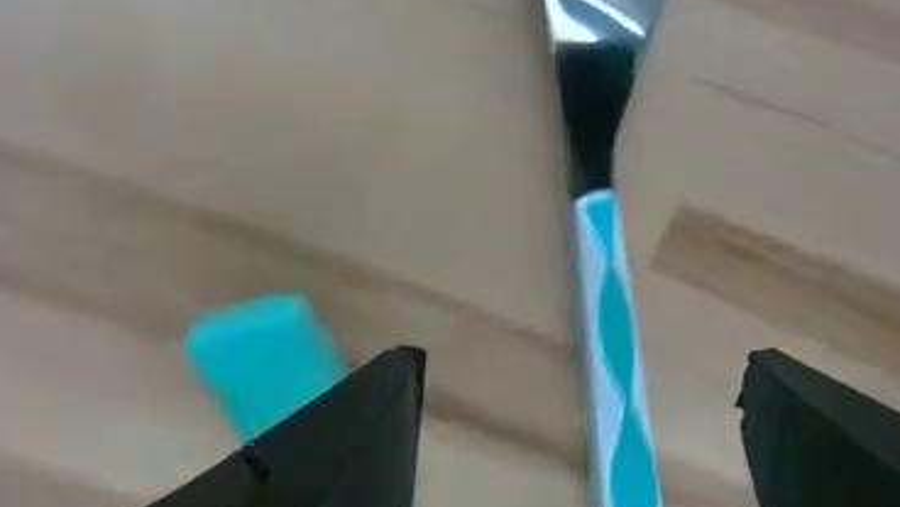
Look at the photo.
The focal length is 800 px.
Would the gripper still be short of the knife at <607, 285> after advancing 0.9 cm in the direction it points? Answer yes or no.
yes
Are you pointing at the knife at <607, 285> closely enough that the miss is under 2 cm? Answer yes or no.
yes
